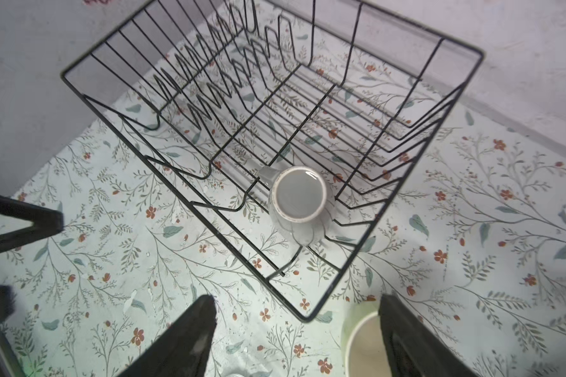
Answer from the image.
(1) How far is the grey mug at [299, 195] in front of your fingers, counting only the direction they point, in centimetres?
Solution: about 11.6 centimeters
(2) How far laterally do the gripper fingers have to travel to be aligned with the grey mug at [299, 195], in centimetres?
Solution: right 0.3 centimeters
